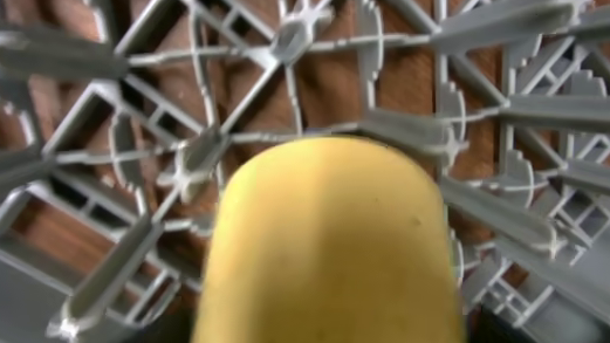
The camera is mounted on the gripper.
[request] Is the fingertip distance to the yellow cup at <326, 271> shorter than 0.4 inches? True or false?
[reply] false
